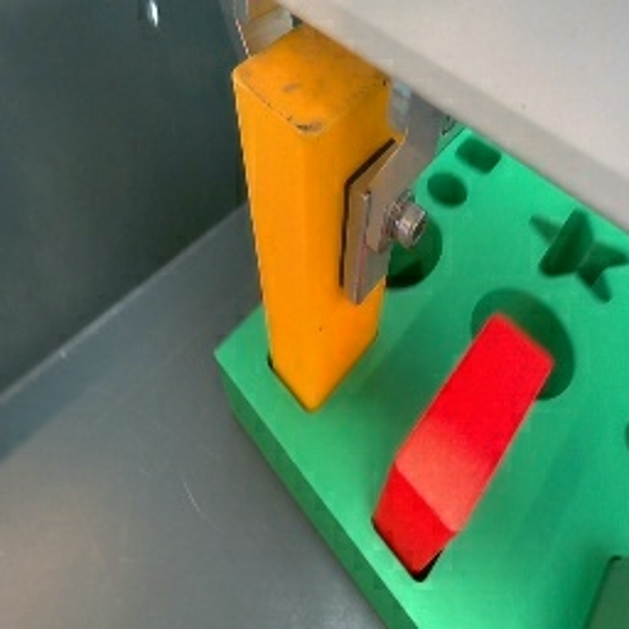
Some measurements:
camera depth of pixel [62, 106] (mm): 212
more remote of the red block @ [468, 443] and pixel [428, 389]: pixel [428, 389]
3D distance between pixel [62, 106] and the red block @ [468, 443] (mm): 239
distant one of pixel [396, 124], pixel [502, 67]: pixel [396, 124]
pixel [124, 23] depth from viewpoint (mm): 219
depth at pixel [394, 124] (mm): 114
